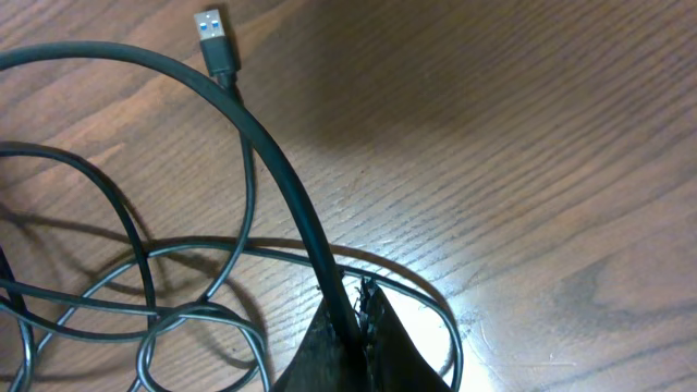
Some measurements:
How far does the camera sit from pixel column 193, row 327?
around 0.202 meters
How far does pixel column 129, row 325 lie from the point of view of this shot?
around 0.205 meters
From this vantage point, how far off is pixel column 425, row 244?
around 0.184 meters
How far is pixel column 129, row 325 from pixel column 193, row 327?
around 0.040 meters
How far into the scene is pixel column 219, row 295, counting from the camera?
around 0.198 meters
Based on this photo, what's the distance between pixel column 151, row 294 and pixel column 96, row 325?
around 0.045 meters
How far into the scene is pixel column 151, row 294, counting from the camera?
around 0.198 meters
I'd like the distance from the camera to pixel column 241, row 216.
around 0.191 meters
